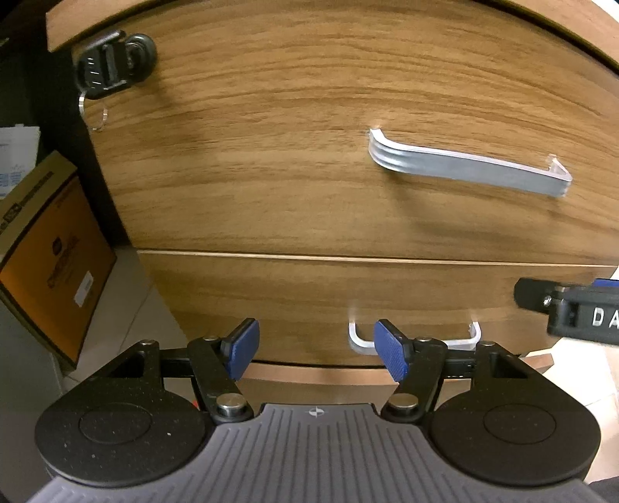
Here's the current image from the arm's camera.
> At what distance from the camera does the ribbed silver bar handle at (x=468, y=166) appear (millimeters)? Reply in plain English.
Along the camera's viewing axis, the ribbed silver bar handle at (x=468, y=166) is 98mm out.
> How far does the camera sit from the black key lock at (x=116, y=62) (millimeters)? Reply in plain English.
The range from the camera to the black key lock at (x=116, y=62) is 74mm.
> How much more distant from the viewpoint is the spot at pixel (x=508, y=340) than the spot at pixel (x=243, y=22) (millimeters)? Reply in plain English.
The extra depth of the spot at pixel (x=508, y=340) over the spot at pixel (x=243, y=22) is 139mm.
